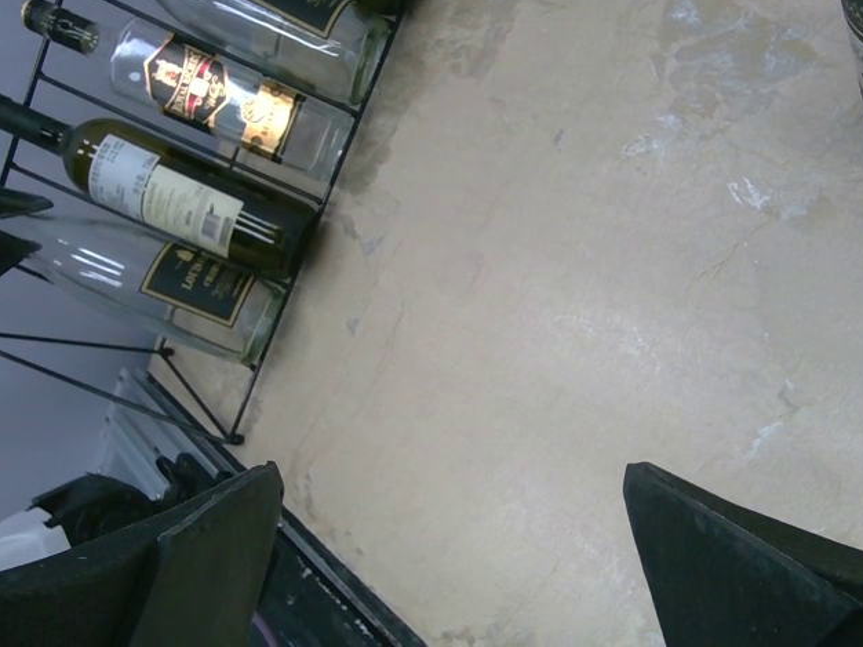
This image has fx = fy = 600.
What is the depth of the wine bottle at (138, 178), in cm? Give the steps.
Physical size ≈ 7.2 cm
Endpoints: (123, 213), (156, 137)
Size in the image = sqrt((156 - 123)^2 + (213 - 137)^2) = 83 px
Distance from the camera = focal length * physical size / size in the image = 600 * 7.2 / 83 = 52.0 cm
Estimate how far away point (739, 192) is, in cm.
33.9
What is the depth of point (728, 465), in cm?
32.1
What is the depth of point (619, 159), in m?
0.389
